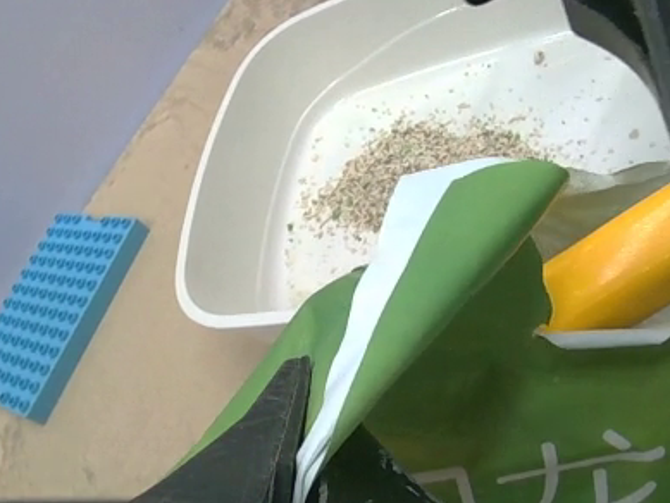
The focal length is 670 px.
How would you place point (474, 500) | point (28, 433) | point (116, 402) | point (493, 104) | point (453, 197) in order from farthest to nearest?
point (28, 433), point (116, 402), point (493, 104), point (474, 500), point (453, 197)

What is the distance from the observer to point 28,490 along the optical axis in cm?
51.7

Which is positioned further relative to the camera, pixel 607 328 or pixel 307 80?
pixel 307 80

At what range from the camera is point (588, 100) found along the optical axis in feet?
1.44

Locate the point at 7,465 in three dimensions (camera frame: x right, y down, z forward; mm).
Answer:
(-267, 175, 546)

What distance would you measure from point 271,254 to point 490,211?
40.2cm

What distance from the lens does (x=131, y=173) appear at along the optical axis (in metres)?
0.69

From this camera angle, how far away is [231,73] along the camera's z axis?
2.282 ft

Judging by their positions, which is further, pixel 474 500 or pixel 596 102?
pixel 596 102

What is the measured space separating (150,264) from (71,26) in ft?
0.92

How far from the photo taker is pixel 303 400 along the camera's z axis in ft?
0.39

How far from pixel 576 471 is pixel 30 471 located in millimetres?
491

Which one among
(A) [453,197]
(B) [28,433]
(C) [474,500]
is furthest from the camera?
(B) [28,433]

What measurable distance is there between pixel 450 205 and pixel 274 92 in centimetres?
45.1

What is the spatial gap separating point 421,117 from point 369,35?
0.08 meters

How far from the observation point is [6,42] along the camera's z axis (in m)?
0.65

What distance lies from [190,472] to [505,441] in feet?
0.27

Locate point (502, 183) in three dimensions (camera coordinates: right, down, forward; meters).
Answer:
(0.028, -0.011, 0.111)

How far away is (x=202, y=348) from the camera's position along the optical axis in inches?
19.74

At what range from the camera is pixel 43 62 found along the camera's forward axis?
26.60 inches

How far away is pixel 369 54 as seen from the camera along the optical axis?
536mm

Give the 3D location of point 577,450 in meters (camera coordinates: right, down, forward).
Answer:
(0.057, 0.046, 0.153)
